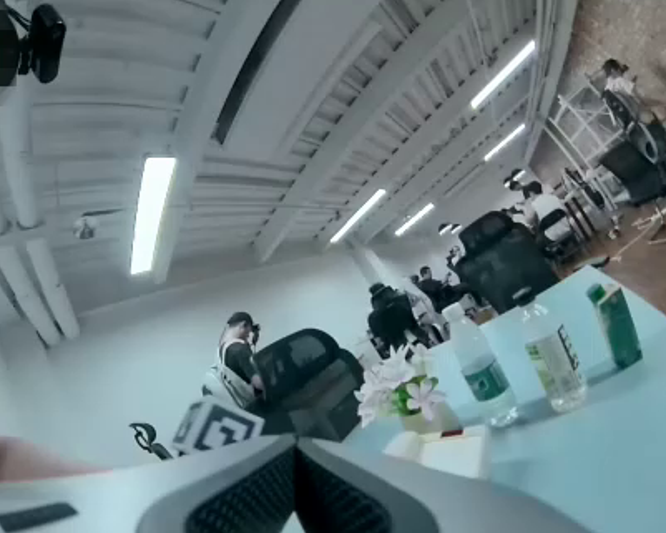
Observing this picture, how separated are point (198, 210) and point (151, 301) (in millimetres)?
1124

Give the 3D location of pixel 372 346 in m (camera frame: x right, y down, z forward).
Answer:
(0.570, 1.088, 3.356)

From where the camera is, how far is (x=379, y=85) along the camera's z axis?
231.0 centimetres

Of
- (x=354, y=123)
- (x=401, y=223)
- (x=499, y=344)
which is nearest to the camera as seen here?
(x=499, y=344)

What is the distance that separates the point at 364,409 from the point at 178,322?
2.60 m

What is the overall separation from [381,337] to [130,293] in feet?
9.25

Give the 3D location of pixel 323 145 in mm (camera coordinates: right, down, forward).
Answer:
(-88, -1356, 2737)

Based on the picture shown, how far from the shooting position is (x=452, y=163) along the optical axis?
171.22 inches

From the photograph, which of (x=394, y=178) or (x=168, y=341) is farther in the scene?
(x=394, y=178)

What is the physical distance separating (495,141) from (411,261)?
289.8cm

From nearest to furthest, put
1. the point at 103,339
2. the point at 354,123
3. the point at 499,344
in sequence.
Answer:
the point at 499,344
the point at 103,339
the point at 354,123

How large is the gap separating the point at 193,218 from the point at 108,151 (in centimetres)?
115.0

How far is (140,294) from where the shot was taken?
223.6cm

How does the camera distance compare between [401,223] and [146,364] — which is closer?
[146,364]

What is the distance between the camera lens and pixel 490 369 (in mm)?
337

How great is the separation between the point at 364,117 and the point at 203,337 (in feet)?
9.41

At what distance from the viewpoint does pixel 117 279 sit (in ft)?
7.04

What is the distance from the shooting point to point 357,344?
3.46m

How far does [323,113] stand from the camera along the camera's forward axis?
2.39 meters

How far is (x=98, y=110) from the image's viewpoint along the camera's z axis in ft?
3.61

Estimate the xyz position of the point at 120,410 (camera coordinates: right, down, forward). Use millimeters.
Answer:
(-1881, 1233, 1517)

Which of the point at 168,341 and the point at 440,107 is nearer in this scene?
the point at 168,341

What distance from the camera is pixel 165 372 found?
1963mm
